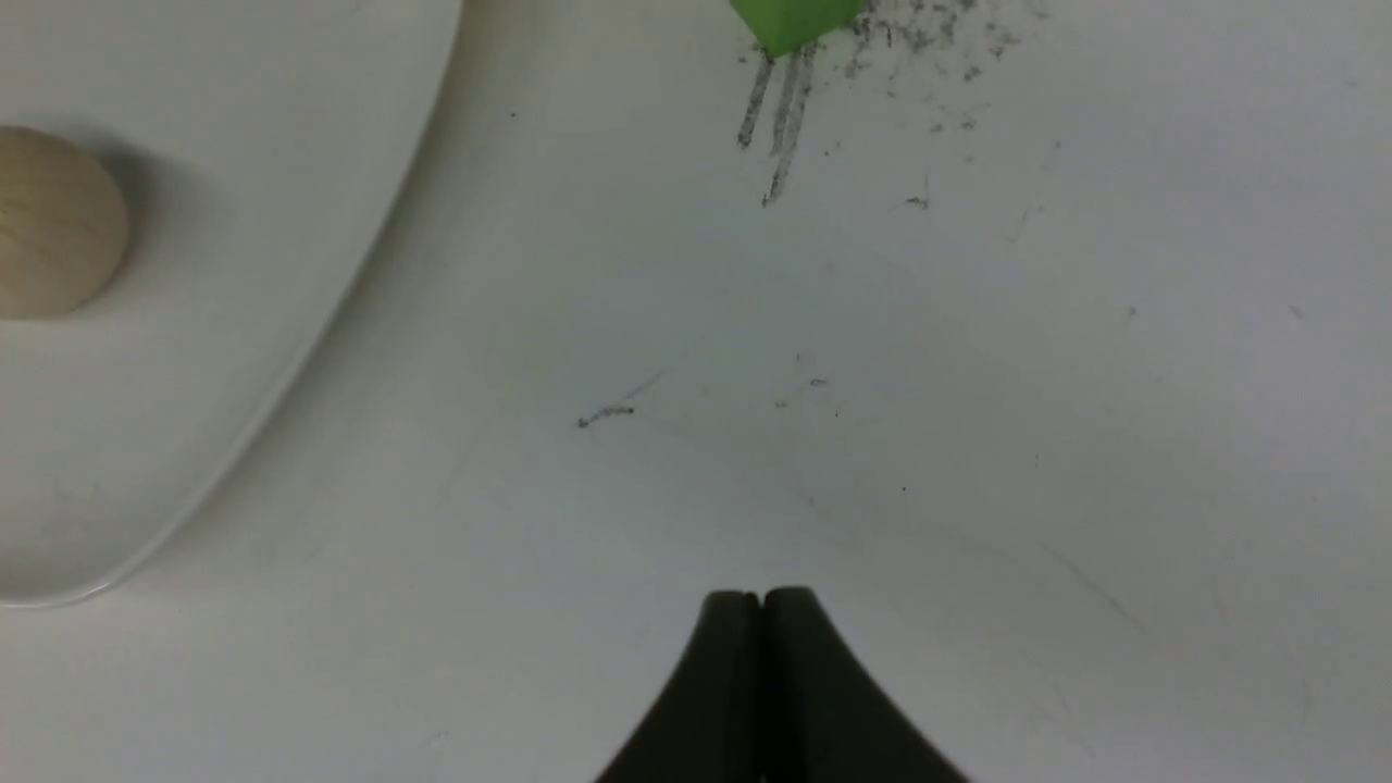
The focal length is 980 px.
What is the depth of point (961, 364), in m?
0.29
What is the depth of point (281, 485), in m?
0.27
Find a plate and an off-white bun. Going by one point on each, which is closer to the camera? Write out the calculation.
Plate: at (248, 104), depth ≈ 30.3 cm
Off-white bun: at (60, 194), depth ≈ 25.6 cm
Comparison: 25.6 < 30.3
Closer: off-white bun
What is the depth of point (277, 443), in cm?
27.2
